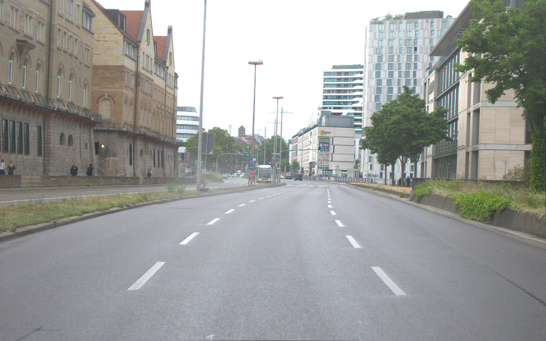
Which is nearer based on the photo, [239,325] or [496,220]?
[239,325]

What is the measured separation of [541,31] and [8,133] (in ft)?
139

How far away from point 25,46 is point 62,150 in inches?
417

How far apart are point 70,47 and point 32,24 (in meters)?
8.31

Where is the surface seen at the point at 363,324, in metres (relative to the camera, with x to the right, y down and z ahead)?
(0.86, 1.46, 9.09)

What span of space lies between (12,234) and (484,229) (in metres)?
10.8

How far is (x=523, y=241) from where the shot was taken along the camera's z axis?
1911cm

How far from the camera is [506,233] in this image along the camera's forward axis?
20.9m

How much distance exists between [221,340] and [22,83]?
6482 cm

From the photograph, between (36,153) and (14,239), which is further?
(36,153)

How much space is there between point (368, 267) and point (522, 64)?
22180mm

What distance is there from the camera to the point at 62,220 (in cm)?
2104

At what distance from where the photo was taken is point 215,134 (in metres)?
58.9

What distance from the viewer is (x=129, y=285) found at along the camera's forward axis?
37.7 feet

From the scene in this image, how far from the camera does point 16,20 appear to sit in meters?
68.0

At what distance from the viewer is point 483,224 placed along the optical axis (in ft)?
77.1

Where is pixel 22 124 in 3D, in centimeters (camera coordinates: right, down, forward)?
(-1788, -304, 7007)

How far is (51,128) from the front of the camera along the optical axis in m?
76.8

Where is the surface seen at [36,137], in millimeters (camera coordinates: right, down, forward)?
(-17674, -2194, 73283)

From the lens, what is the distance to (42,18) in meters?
74.2

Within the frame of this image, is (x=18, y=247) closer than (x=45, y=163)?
Yes

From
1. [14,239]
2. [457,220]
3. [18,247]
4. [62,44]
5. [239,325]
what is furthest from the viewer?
[62,44]

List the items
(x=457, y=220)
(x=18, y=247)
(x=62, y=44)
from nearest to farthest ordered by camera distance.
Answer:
(x=18, y=247), (x=457, y=220), (x=62, y=44)
